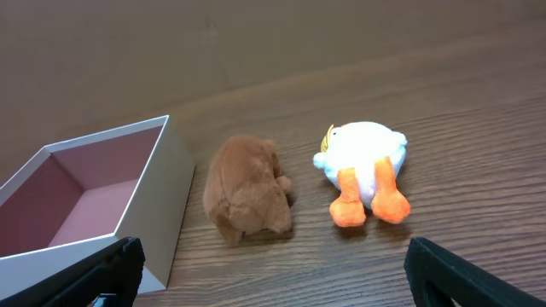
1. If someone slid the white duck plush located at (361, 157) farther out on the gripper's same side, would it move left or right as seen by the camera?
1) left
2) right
2)
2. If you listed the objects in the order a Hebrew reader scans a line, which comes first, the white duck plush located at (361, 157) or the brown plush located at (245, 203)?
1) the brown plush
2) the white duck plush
2)
